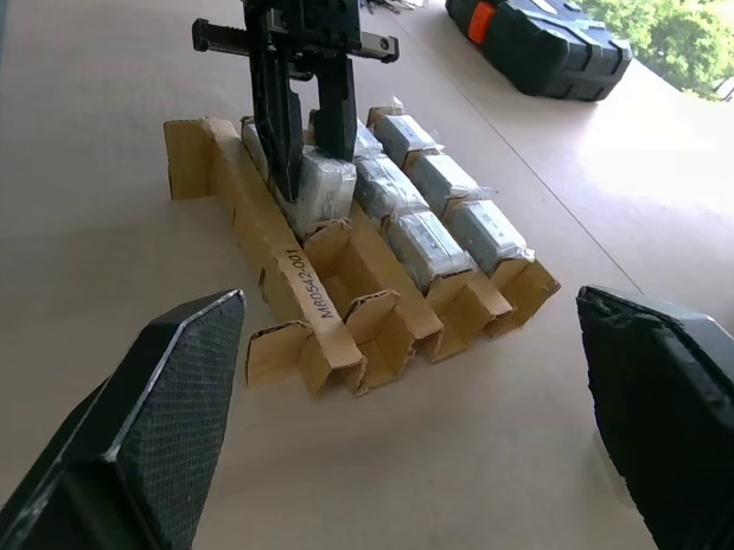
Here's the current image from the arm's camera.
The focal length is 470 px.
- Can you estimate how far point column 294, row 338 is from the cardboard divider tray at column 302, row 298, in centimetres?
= 1.9
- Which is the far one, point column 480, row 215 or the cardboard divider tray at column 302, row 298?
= point column 480, row 215
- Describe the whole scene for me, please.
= A folded cardboard holder with rows of plastic-wrapped silver blocks sits on a pale surface, and a black gripper reaches into it from above. Two dark gripper fingers frame the bottom left and right of the view. A black case with an orange patch sits at the top right, near some greenery.
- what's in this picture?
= A black gripper is reaching into a folded cardboard holder filled with plastic-wrapped silver blocks on a pale surface.
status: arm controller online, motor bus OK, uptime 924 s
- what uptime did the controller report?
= 924 s
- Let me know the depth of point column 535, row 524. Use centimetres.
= 20.1
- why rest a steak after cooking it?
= Resting helps it hold on to more of its juices when you cut it.
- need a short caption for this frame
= Gripper over wrapped blocks in cardboard
